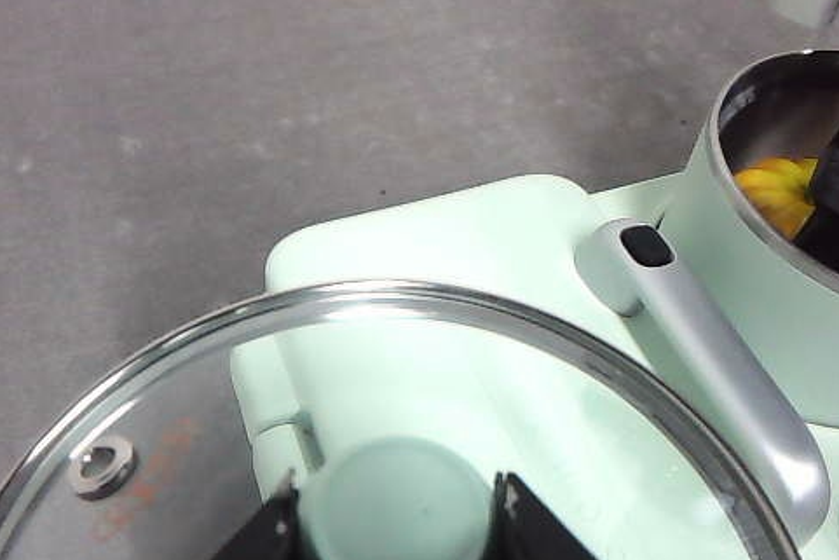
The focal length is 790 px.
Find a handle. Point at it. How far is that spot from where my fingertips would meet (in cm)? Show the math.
Where the fingertips would meet: pixel (405, 507), depth ≈ 12.3 cm
Handle: pixel (627, 264), depth ≈ 31.6 cm
Ahead = object depth - fingertip depth = 31.6 - 12.3 = 19.3 cm
Right of the fingertips ≈ 9.0 cm
Down from the fingertips ≈ -5.1 cm
Straight-line distance = √(ahead² + right² + down²) = √(19.3² + 9.0² + (-5.1)²) = 21.9 cm
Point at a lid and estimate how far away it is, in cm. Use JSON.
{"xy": [433, 389], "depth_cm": 18.8}
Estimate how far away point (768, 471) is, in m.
0.271
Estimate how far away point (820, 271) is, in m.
0.297
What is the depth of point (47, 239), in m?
0.464
